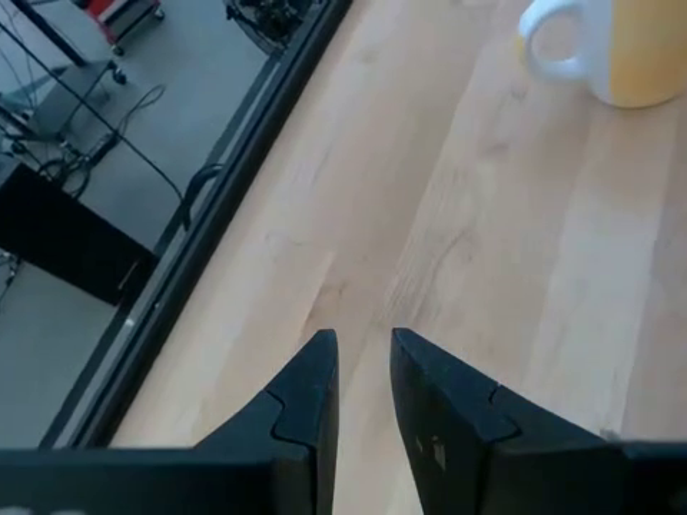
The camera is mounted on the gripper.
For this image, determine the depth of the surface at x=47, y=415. I'd say 161.7 cm.
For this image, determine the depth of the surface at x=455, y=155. I'd say 34.3 cm.
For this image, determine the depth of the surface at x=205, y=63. I'd say 243.2 cm.
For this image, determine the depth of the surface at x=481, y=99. I'd say 36.0 cm.
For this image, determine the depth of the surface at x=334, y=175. I'd say 37.9 cm.
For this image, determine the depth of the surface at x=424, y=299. I'd say 29.5 cm.
